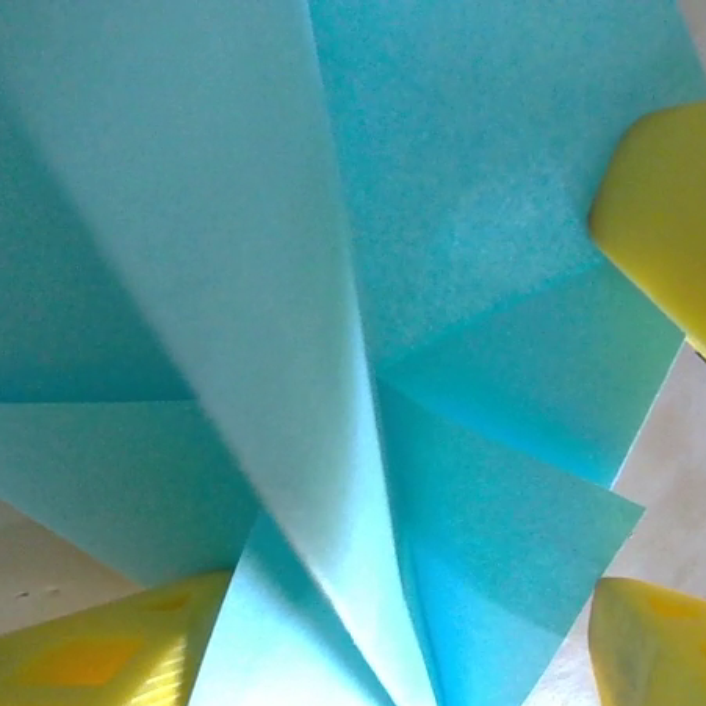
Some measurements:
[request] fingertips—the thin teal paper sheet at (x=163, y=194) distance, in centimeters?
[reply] Approximately 6.7 cm.
